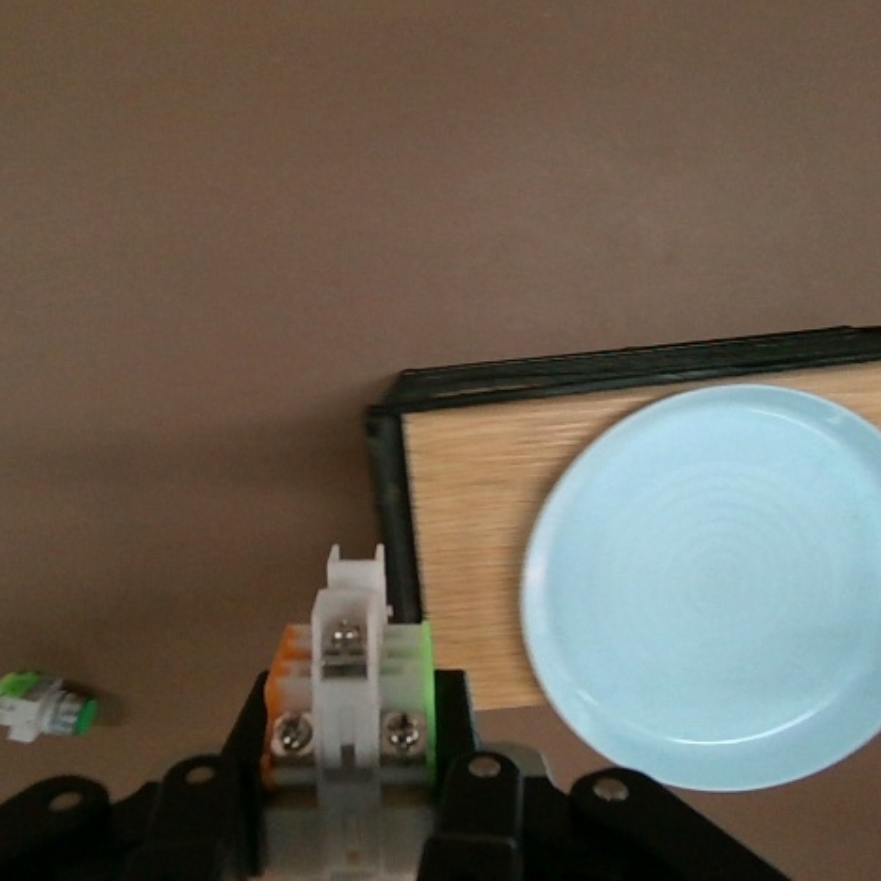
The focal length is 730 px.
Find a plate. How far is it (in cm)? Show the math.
Location: (735, 584)
Opposite edges: (735, 386), (735, 789)
Size in the image = 789 - 386 = 403 px
Actual size ~ 18.1 cm
Distance = focal length * actual size / size in the image = 730 * 18.1 / 403 = 32.8 cm
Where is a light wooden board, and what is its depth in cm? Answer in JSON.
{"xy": [484, 465], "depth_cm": 32.9}
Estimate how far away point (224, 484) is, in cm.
49.7
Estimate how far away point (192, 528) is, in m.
0.50
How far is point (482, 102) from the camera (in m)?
0.46
